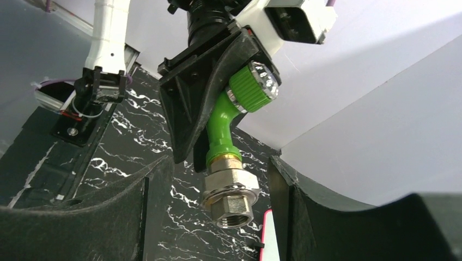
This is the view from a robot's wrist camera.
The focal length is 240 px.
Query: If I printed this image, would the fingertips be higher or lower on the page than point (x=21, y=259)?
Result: higher
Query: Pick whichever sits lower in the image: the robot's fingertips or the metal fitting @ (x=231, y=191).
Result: the metal fitting @ (x=231, y=191)
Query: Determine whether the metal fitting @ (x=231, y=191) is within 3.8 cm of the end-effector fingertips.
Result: yes
